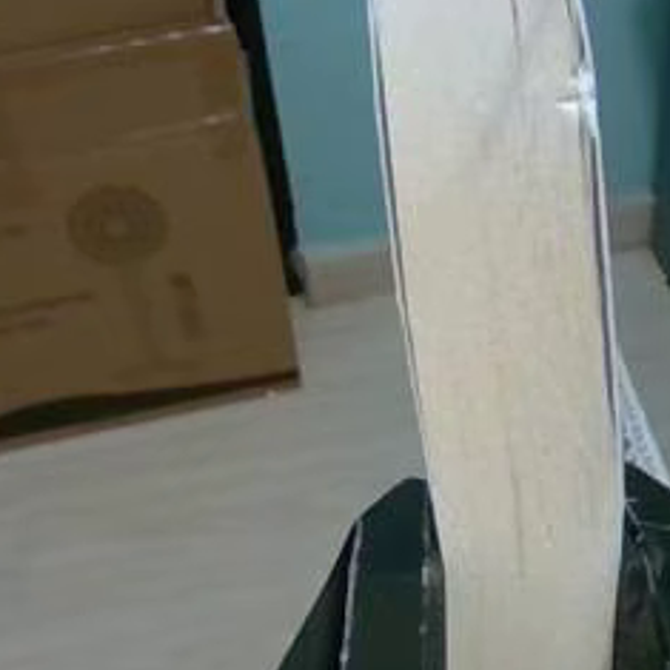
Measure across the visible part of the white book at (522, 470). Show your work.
True size ≈ 1.3 cm
Opposite edges: (430, 479), (620, 462)
Size in the image = √((620 - 430)² + (479 - 462)²) = 191 px
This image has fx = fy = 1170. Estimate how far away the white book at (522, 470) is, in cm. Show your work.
Distance = focal length · true size / size in the image = 1170 · 1.3 / 191 = 8.0 cm
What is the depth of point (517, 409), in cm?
8.1
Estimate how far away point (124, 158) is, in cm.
91.6
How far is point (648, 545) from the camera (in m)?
0.082
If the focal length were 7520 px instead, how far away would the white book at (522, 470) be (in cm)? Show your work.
Distance = focal length · true size / size in the image = 7520 · 1.3 / 191 = 51.2 cm
